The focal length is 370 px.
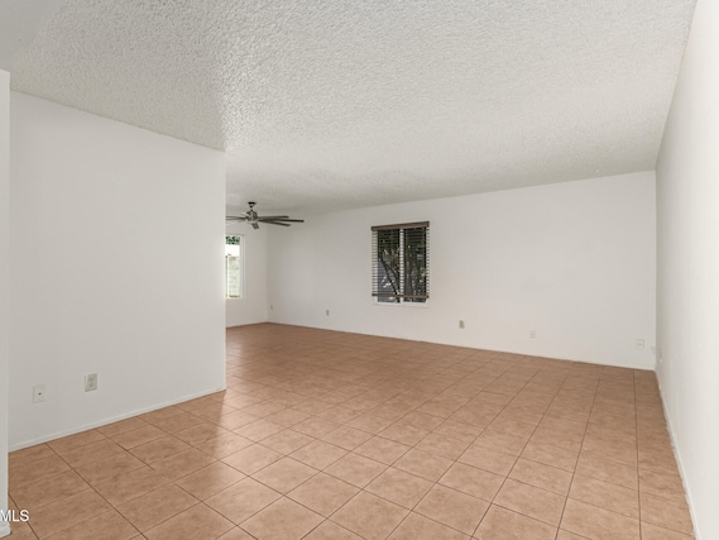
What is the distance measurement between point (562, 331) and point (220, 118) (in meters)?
4.98

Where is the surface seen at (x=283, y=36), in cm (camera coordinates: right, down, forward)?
(-38, -118, 186)

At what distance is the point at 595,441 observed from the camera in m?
2.74

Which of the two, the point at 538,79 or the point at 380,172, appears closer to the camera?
the point at 538,79

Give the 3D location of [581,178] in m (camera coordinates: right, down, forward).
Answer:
(2.94, -1.21, 5.04)

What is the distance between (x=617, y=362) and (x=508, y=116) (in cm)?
371

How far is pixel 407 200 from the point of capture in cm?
648

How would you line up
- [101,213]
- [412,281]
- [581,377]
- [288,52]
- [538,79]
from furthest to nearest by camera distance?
[412,281]
[581,377]
[101,213]
[538,79]
[288,52]

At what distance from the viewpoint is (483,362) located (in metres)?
5.04

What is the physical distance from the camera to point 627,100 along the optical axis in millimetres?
2718

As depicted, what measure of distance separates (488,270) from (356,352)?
239cm

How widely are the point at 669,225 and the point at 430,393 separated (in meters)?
2.49

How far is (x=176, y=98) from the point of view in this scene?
254 cm

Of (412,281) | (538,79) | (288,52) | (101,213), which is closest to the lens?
(288,52)

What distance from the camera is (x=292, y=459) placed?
7.87 feet

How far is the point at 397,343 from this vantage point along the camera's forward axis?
6323 mm

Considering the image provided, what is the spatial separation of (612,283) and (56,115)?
604cm

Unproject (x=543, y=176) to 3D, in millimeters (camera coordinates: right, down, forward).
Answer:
(2360, -1200, 4865)

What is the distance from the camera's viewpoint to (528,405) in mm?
3475

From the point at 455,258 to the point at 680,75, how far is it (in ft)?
13.1

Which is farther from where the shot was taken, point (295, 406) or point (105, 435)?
point (295, 406)

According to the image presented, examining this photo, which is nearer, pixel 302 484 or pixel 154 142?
pixel 302 484

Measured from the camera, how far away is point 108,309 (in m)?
2.88
